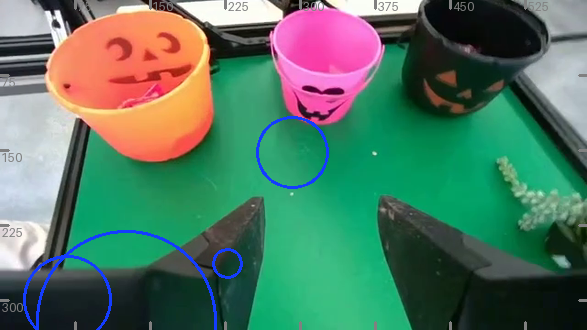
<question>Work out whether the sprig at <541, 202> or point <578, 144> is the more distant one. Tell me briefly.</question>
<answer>For the sprig at <541, 202> versus point <578, 144>, the deeper object is point <578, 144>.</answer>
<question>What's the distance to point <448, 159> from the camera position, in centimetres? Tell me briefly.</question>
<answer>Seen from the camera, point <448, 159> lies at a depth of 44.9 cm.</answer>
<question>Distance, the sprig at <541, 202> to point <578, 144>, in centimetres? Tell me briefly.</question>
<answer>The sprig at <541, 202> and point <578, 144> are 15.3 cm apart.</answer>
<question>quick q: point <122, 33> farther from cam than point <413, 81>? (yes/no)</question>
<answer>No</answer>
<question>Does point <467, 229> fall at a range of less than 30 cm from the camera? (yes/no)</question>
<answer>No</answer>
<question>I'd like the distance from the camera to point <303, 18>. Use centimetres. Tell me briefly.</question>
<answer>From where the picture was taken, point <303, 18> is about 43.5 cm away.</answer>
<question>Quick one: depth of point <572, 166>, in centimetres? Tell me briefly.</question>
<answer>From the lens, point <572, 166> is about 45.3 cm away.</answer>
